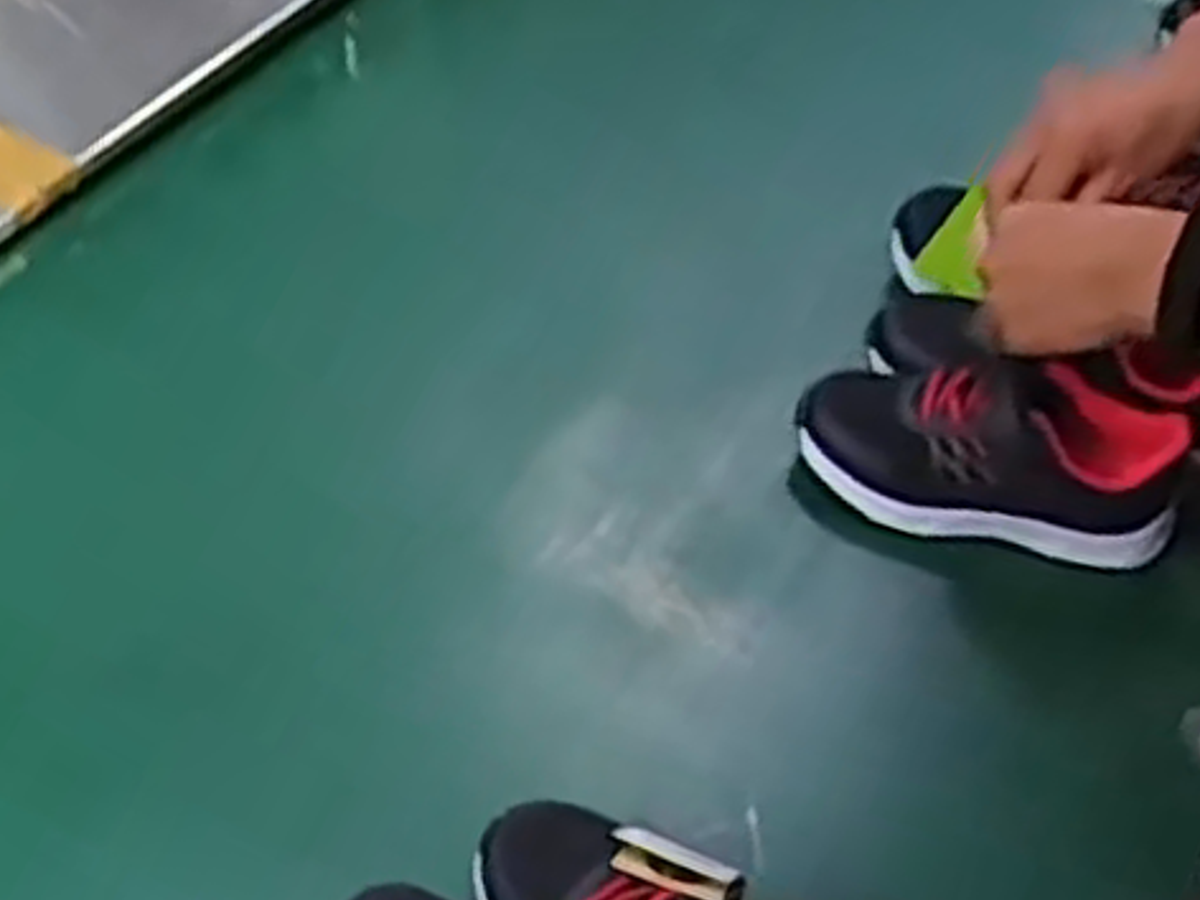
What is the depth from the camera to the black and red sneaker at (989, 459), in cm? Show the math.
Opposite edges: (793, 421), (1180, 492)
True size parallel to the image plane ~ 21.9 cm
Apparent size = sqrt((1180 - 793)**2 + (492 - 421)**2) = 393 px
Focal length ~ 1570 px
Depth = focal length * true size / apparent size = 1570 * 21.9 / 393 = 87.5 cm
